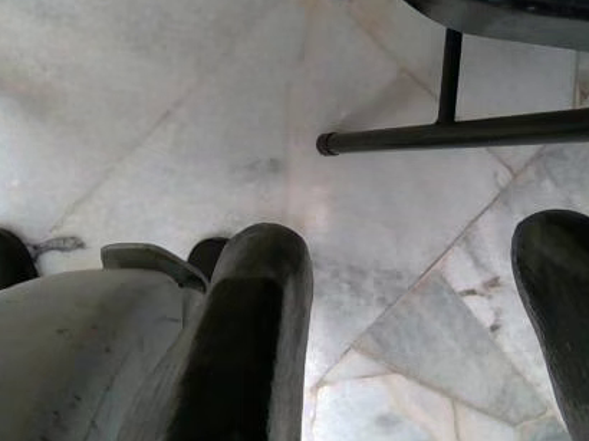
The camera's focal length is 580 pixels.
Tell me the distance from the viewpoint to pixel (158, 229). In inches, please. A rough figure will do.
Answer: about 25 in
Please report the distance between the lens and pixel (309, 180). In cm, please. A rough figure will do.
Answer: about 63 cm
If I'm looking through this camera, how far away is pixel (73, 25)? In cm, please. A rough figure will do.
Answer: about 62 cm
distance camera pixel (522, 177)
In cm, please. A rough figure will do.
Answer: about 63 cm
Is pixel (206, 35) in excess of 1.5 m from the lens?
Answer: no
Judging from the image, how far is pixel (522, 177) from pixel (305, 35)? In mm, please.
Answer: about 286 mm
